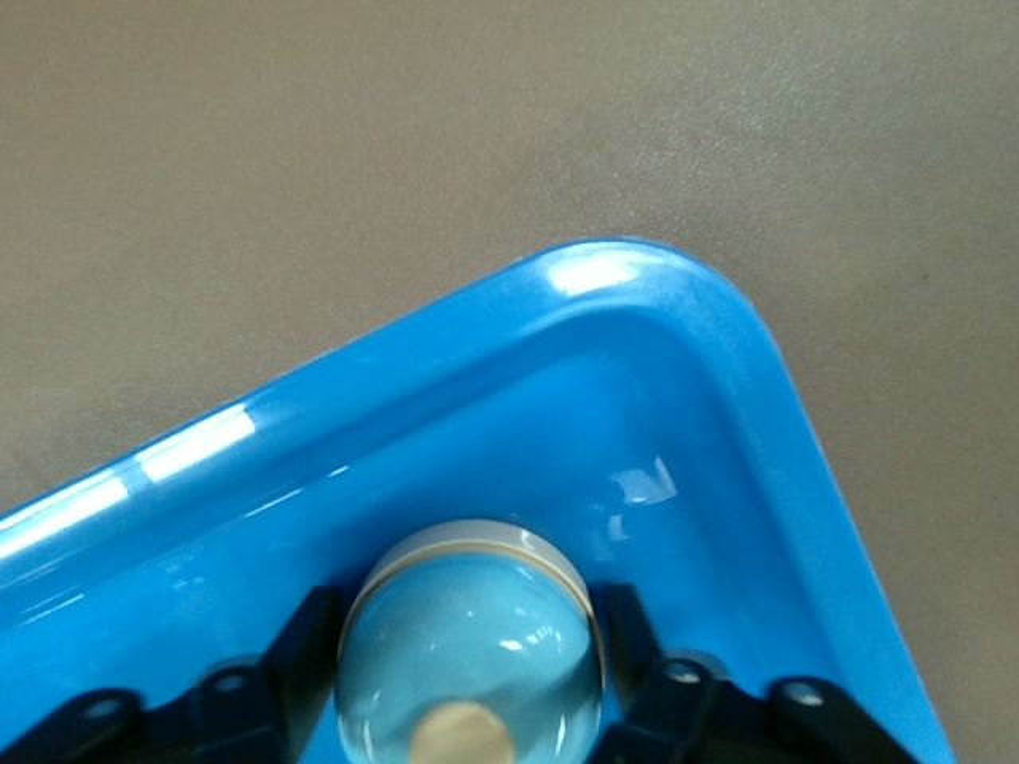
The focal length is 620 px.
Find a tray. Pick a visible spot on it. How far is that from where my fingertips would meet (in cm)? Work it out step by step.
Where the fingertips would meet: pixel (472, 608), depth ≈ 16.4 cm
Tray: pixel (596, 397), depth ≈ 14.9 cm
Ahead = object depth - fingertip depth = 14.9 - 16.4 = -1.5 cm
Right of the fingertips ≈ 3.1 cm
Down from the fingertips ≈ -5.7 cm
Distance = √(ahead² + right² + down²) = √((-1.5)² + 3.1² + (-5.7)²) = 6.7 cm
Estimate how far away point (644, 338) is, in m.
0.132
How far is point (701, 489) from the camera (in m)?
0.148
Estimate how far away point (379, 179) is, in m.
0.147
